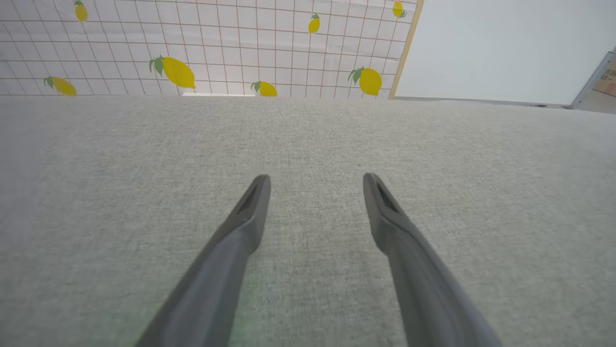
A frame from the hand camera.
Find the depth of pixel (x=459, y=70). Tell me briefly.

The depth is 98.5 centimeters.

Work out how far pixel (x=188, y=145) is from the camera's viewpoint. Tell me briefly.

It's roughly 16.9 centimeters from the lens.

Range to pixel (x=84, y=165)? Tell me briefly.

The camera is 14.6 centimeters from pixel (x=84, y=165).

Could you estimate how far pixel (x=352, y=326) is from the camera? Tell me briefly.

Close to 8.7 centimeters.

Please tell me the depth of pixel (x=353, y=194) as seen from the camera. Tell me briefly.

About 14.0 centimeters.

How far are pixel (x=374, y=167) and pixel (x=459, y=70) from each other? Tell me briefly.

109.7 centimeters

